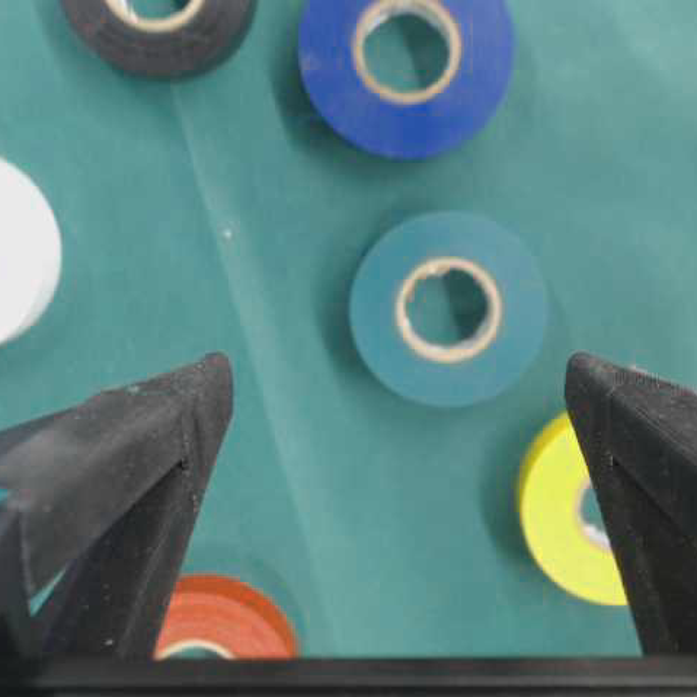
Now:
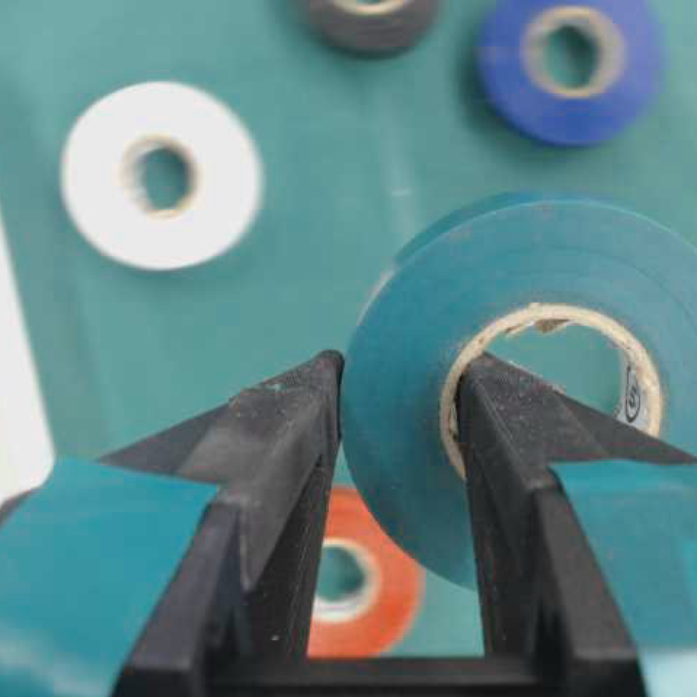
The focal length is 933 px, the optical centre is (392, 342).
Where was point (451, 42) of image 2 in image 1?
[267, 50]
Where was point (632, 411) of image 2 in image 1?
moved
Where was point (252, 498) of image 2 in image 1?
on the gripper
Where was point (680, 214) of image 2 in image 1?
[560, 222]
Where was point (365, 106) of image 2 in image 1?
[176, 138]
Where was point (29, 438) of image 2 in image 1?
out of view
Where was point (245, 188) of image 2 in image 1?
[39, 255]
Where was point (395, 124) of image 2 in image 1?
[213, 155]
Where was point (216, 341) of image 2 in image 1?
hidden
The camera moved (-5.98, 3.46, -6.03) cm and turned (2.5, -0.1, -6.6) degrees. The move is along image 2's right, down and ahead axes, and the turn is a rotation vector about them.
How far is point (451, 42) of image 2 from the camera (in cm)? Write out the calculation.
In image 1: (267, 50)
Lens distortion: small
With the camera's turn undone = (267, 50) rotated by (-2.5, 0.1, 6.6) degrees = (302, 82)
Shift in x = 302 - 451 = -149 px
Pixels from centre = 302 - 392 = -90 px
Depth = (focal length × move right - pixels from centre × move ahead) / shift = (933 × (-5.98) - (-90) × (-6.03)) / (-149) = (-5579.34 - 542.7) / (-149) = -6122.04 / (-149) = 41.1 cm
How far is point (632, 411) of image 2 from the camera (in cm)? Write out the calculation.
In image 1: it moved, so can't triangulate
Depth ≈ 15.3 cm
